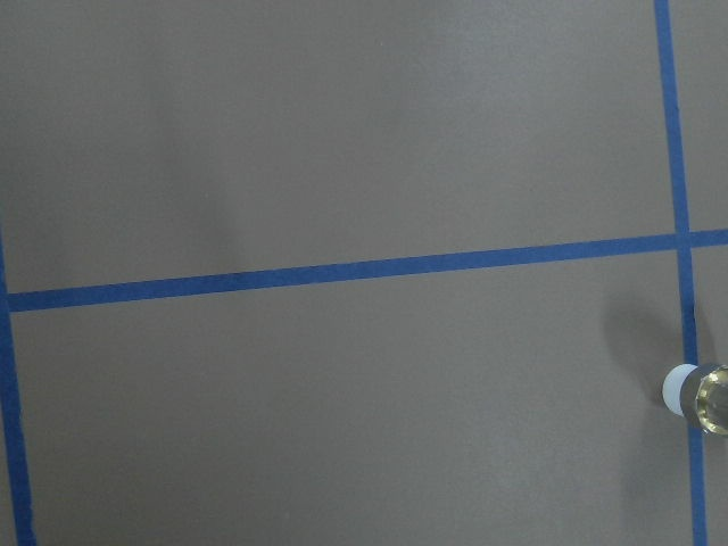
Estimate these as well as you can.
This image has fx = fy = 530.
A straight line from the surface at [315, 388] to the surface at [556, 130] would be 0.211 meters long.
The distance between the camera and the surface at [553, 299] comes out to 0.322 meters.
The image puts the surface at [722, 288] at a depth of 0.338 meters.
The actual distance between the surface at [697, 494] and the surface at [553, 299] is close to 0.162 meters.
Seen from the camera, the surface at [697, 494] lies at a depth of 0.339 meters.
